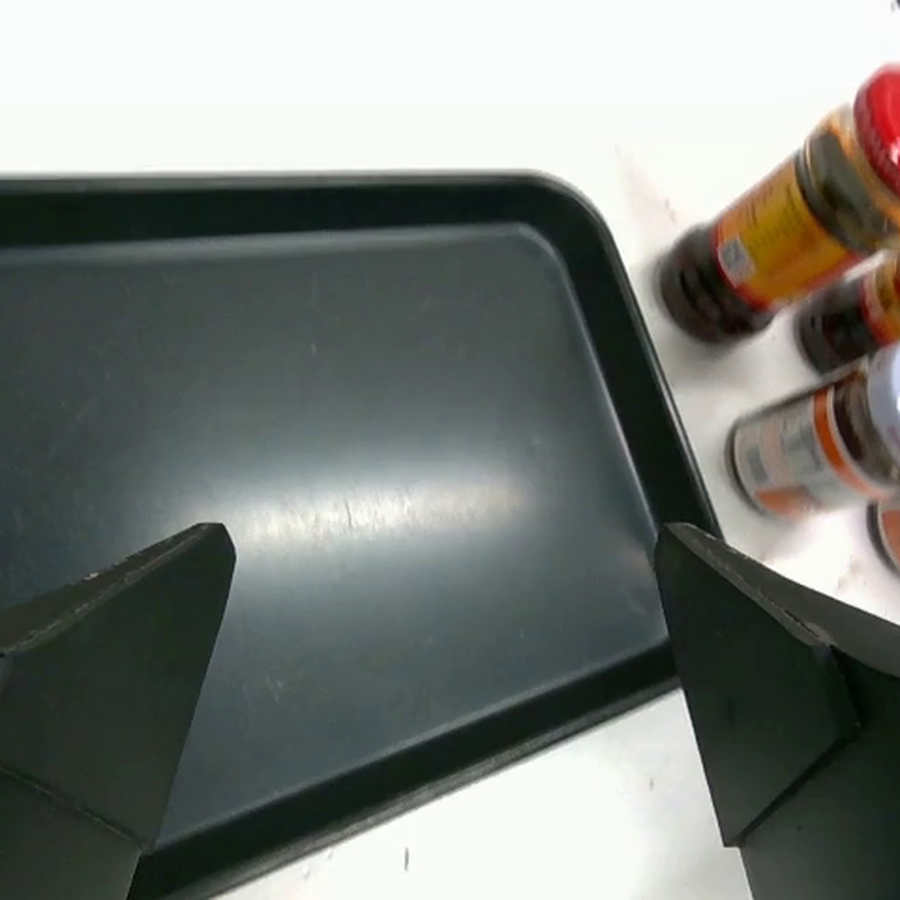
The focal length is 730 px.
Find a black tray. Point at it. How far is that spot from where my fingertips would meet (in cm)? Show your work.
Where the fingertips would meet: at (441, 542), depth ≈ 14.9 cm
Black tray: at (389, 375), depth ≈ 30.8 cm
Forward = object depth − fingertip depth = 30.8 − 14.9 = 15.9 cm
Right of the fingertips ≈ -2.7 cm
Down from the fingertips ≈ -5.2 cm
Distance = √(forward² + right² + down²) = √(15.9² + (-2.7)² + (-5.2)²) = 16.9 cm
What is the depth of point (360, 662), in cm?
26.9
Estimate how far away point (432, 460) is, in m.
0.305
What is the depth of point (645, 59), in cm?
44.2
